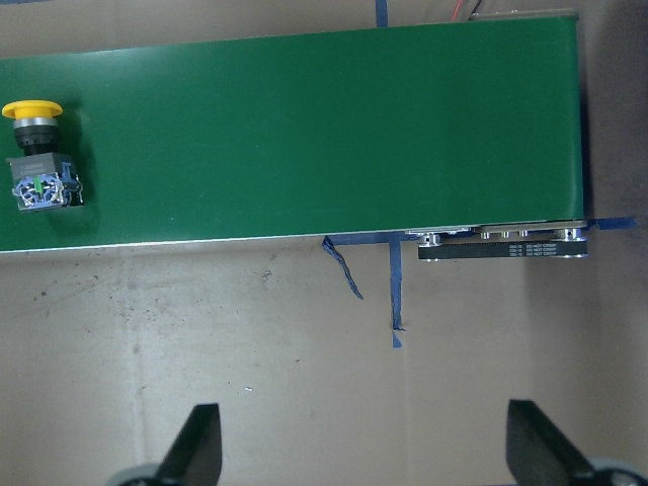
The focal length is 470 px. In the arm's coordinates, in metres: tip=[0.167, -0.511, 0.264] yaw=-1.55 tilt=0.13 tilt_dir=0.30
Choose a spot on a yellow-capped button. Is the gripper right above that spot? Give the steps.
Yellow-capped button: pixel (30, 108)
Where the gripper would land: (351, 311)
Gap right in the picture: about -0.233 m
Gap up in the picture: about 0.165 m
Picture right, in the arm's axes = (cos(yaw), sin(yaw)) = (cos(-1.55), sin(-1.55)) = (0.021, -1.000)
Picture up, in the arm's axes = (-sin(yaw), cos(yaw)) = (1.000, 0.021)
Move = gap right * picture right + gap up * picture up = -0.233 * (0.021, -1.000) + 0.165 * (1.000, 0.021) = (0.160, 0.236) m
Goal = tip + move = (0.167, -0.511) + (0.160, 0.236) = (0.327, -0.275) m
Length of the move = sqrt(0.160^2 + 0.236^2) = 0.285 m
Lined up (within 0.02 m)? 0.285 >= 0.02, so no
